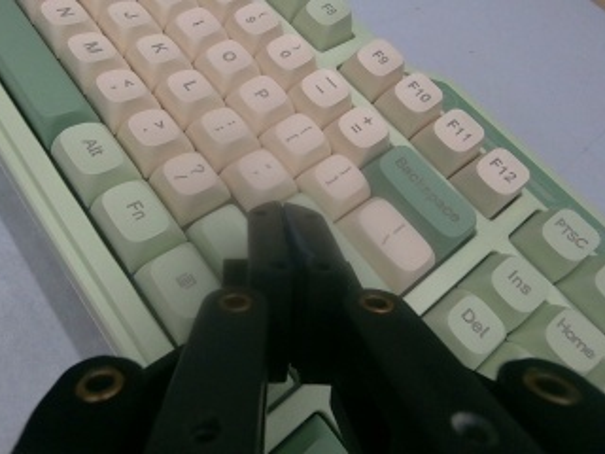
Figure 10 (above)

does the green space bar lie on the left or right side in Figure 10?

left

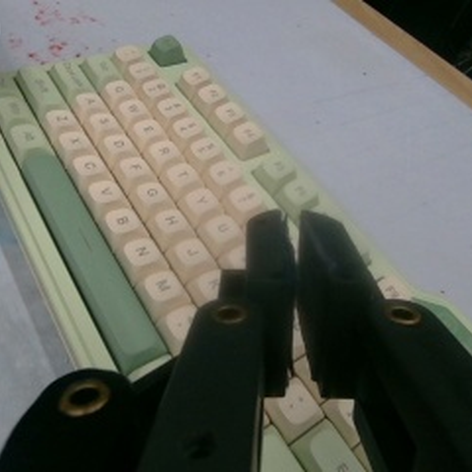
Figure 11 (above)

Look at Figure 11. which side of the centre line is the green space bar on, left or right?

left

